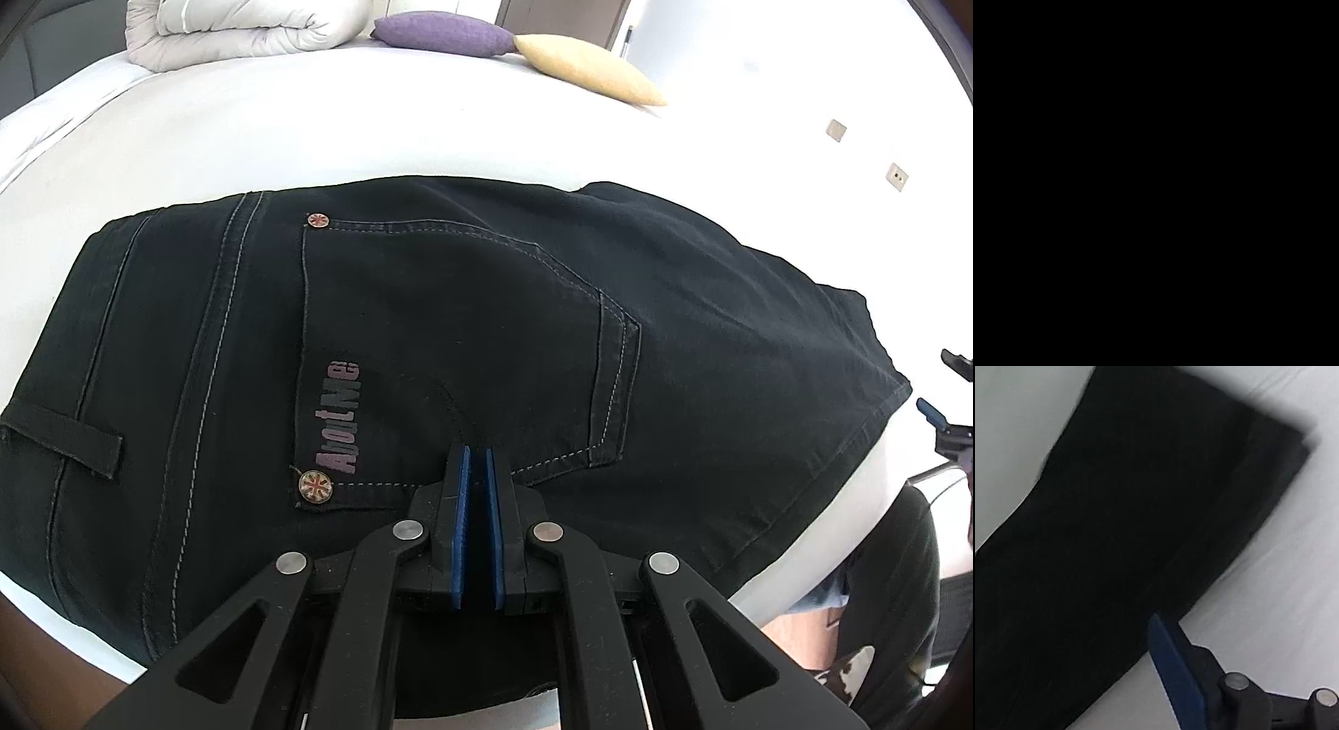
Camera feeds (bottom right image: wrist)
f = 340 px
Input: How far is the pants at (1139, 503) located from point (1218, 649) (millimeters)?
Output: 102mm
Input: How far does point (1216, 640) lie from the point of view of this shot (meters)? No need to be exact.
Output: 0.17m
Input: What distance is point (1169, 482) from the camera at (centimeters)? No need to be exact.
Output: 20cm
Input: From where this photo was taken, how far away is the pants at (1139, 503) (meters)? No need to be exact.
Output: 0.21m
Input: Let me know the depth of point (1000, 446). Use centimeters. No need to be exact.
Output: 42cm
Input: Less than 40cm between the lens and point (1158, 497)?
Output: yep
